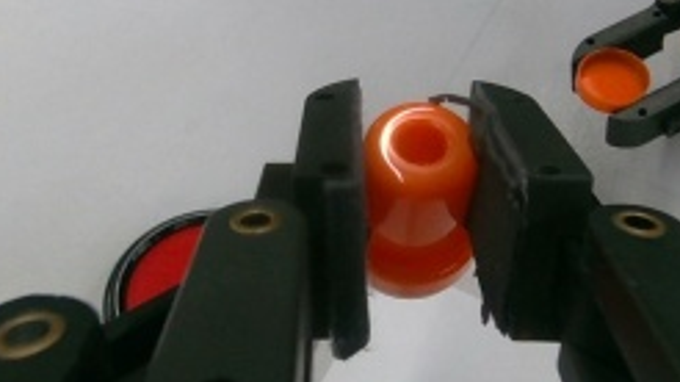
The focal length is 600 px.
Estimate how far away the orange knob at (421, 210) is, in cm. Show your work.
True size ≈ 3.2 cm
Edges: (421, 103), (421, 294)
Apparent size = 294 − 103 = 191 px
Depth = focal length × true size ÷ apparent size = 600 × 3.2 ÷ 191 = 10.1 cm
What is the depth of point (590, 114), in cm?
30.9
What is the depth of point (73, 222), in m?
0.220
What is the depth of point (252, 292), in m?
0.061
